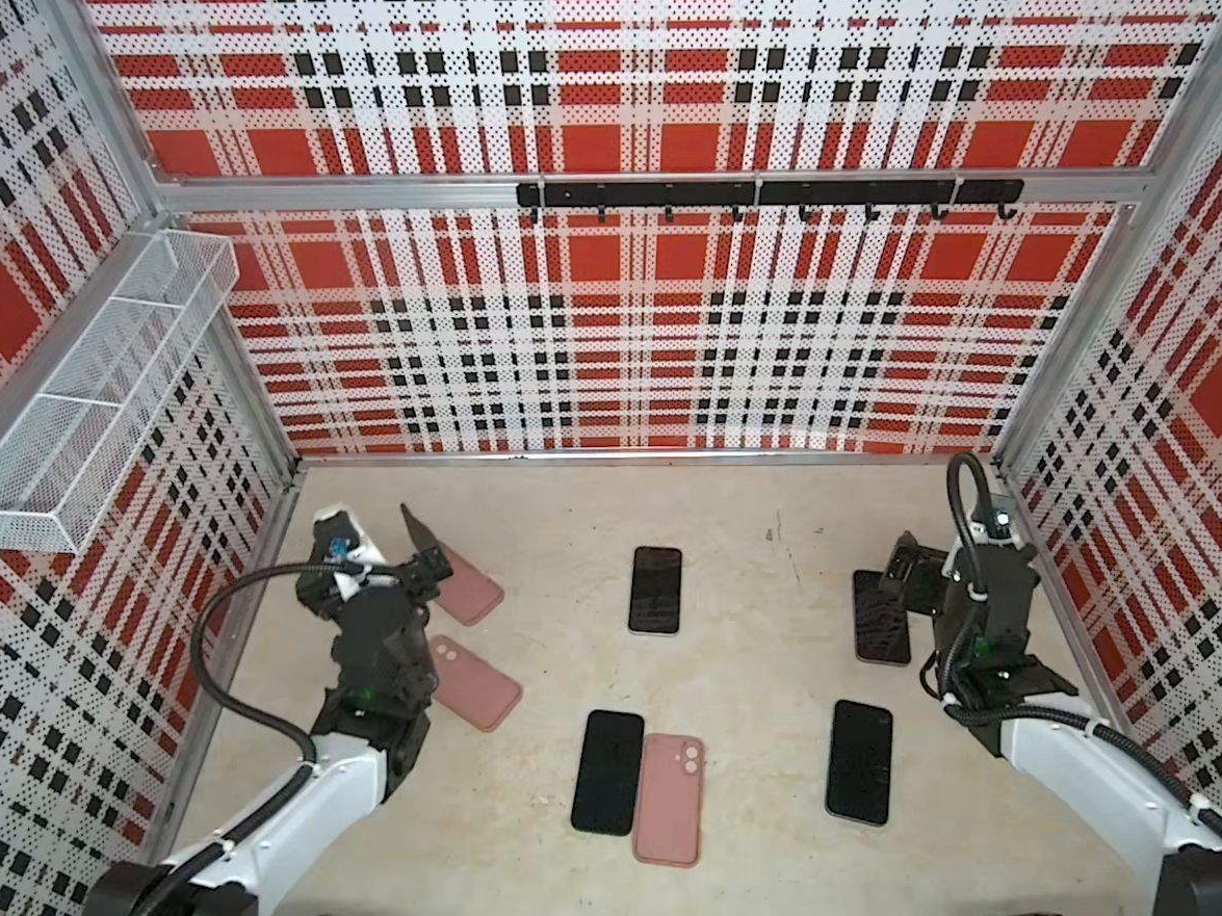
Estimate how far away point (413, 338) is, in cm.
110.9
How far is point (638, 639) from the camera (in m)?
1.030
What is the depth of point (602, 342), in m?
1.124
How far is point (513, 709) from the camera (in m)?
0.957
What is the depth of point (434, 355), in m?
1.138
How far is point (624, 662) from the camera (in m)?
1.000
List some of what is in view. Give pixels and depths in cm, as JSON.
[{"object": "black phone", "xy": [655, 575], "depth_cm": 106.9}, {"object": "white wire mesh basket", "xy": [61, 465], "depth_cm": 71.1}]
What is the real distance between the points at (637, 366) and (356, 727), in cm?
71.8
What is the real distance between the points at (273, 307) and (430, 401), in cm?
25.9
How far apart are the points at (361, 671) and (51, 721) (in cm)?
40.3
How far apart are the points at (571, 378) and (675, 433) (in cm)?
20.6
